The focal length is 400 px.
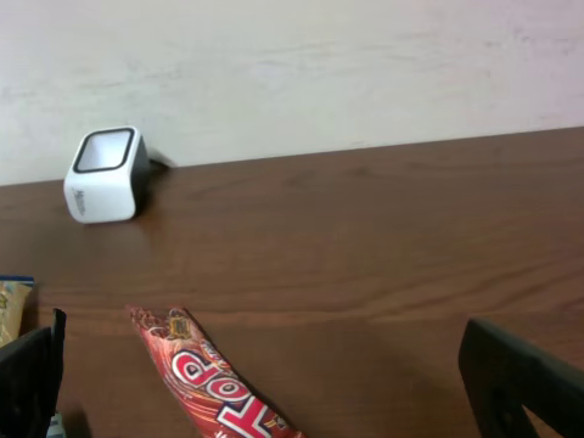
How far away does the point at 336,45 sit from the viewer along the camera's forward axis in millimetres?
519

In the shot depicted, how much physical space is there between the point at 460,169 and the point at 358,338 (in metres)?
0.301

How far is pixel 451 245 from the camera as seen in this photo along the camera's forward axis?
1.260ft

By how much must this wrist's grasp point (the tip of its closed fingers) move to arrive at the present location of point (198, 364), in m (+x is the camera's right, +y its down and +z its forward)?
(-0.054, 0.065, 0.170)

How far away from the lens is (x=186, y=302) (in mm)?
346

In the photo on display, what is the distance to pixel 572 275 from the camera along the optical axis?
338mm

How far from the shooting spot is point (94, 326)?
32.8cm

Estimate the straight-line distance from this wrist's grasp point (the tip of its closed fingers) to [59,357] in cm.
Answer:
4.7

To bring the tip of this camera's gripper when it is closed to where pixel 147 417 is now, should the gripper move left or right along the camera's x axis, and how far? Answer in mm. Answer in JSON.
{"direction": "left", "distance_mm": 87}

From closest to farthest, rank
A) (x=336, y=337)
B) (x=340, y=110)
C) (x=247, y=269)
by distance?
(x=336, y=337) < (x=247, y=269) < (x=340, y=110)

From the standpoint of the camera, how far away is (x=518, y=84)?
1.817ft

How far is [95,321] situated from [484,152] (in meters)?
0.507

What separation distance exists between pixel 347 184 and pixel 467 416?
1.007 feet

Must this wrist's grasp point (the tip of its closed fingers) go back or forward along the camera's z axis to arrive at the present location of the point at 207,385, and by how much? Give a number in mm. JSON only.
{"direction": "forward", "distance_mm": 153}

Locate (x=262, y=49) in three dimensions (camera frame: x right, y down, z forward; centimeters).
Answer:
(-4.0, -22.4, 51.8)

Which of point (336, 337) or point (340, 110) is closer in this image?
point (336, 337)

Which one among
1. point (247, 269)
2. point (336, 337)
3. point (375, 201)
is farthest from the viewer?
point (375, 201)

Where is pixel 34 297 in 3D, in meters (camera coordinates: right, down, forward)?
(-0.254, 0.078, 0.365)

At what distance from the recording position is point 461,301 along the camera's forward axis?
0.323m

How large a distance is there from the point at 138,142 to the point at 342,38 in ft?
0.971

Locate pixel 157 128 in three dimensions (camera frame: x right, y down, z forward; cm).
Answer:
(-20.0, -13.5, 57.0)

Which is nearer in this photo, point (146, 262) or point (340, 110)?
point (146, 262)

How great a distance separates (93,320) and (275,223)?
8.22 inches

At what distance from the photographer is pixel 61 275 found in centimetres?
39.3

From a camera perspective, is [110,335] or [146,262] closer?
[110,335]

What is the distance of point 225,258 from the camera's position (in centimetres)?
39.4

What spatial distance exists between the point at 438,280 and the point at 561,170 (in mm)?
257
